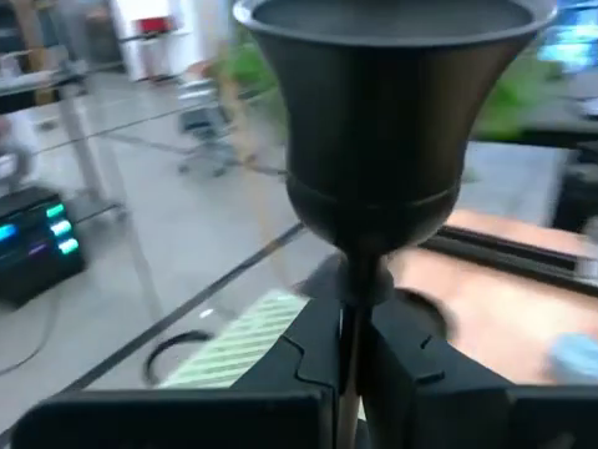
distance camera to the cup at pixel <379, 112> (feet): 0.2
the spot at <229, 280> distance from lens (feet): 7.1
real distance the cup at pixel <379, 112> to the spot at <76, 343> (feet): 6.9
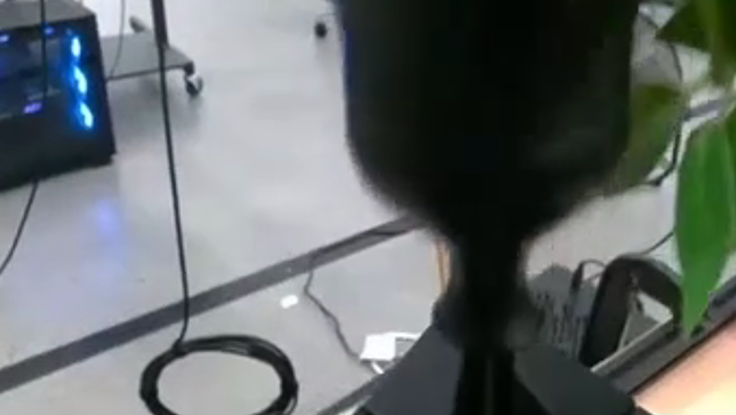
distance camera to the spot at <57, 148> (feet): 7.3
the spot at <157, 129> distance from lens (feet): 8.4
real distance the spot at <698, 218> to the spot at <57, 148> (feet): 7.7
